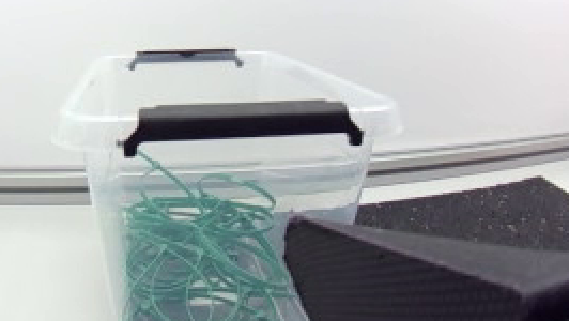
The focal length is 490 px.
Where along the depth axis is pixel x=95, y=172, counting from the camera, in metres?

0.233

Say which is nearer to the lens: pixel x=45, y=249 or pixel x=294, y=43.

pixel x=45, y=249

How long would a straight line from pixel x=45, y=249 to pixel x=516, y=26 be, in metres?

0.779

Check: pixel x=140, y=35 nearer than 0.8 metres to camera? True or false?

True.

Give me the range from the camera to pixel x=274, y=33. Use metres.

0.623

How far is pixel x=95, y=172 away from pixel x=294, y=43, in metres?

0.447

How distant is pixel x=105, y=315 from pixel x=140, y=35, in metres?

0.356

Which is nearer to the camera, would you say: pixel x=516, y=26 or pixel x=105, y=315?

pixel x=105, y=315

